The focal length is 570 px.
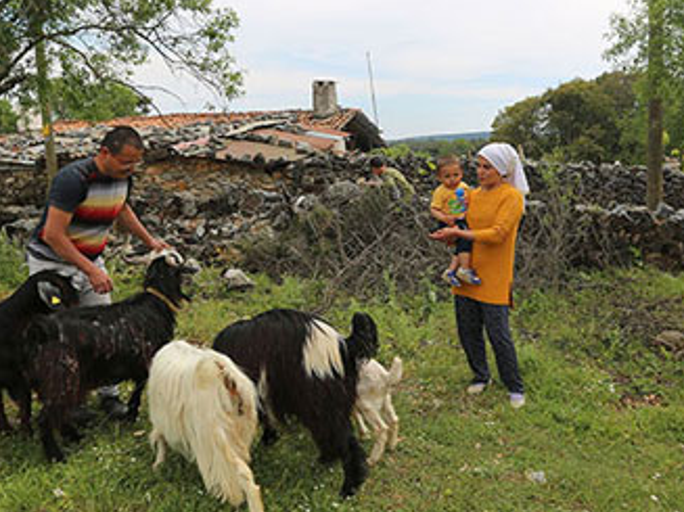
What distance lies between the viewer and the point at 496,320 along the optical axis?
4081 millimetres

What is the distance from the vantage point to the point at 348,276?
7.24 m

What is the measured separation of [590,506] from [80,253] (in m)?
3.37

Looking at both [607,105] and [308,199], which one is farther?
[607,105]

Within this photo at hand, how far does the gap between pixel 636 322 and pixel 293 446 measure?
14.0ft

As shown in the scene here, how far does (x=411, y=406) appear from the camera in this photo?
4242 mm

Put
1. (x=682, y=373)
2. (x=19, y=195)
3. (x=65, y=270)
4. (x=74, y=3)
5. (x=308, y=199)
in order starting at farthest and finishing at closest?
(x=19, y=195), (x=308, y=199), (x=74, y=3), (x=682, y=373), (x=65, y=270)

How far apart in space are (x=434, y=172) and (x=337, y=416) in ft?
26.1

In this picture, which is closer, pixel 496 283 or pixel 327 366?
pixel 327 366

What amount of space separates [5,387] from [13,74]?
626 cm

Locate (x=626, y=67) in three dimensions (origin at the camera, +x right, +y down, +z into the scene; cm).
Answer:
(615, -406, 1153)

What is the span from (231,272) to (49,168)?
224 inches

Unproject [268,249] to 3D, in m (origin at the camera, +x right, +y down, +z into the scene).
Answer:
(-1.01, -0.10, 8.38)

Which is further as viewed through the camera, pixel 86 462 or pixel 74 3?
pixel 74 3

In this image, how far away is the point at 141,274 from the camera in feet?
27.0

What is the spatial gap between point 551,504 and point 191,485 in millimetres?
1919

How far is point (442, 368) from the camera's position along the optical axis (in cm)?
490

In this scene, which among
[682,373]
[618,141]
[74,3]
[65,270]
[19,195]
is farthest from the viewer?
[618,141]

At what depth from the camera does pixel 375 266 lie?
7.40 meters

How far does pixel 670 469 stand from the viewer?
3392 millimetres

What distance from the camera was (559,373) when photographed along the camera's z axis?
4749mm

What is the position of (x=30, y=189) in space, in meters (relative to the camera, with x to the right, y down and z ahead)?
(-6.15, -1.36, 12.16)

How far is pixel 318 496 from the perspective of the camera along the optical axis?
301cm
